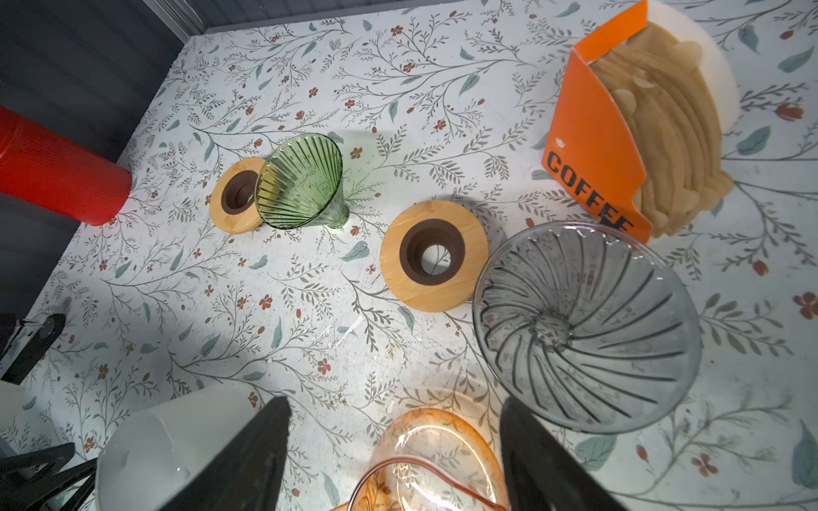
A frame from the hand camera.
Q1. Q: in the gripper frame, how should the end effector translate to align with the orange box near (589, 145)? (Unit: cm) Reply in plain English.
A1. 14.4 centimetres to the right and 5.7 centimetres up to line up with the orange box.

Q2. Sideways move to line up with the grey dripper, please. (Unit: cm) Tell me briefly.
A2. Just about 14.3 centimetres to the right.

Q3. If the hand keeps moving straight where it points, how far until the fingertips are level with the orange box? (Unit: cm) Tell me briefly.
A3. Roughly 15.5 centimetres.

Q4. Compute the distance along the gripper's forward axis from the finger tips to the grey dripper. (Unit: cm) Tell me briefly.
A4. 10.2 centimetres along the approach axis.

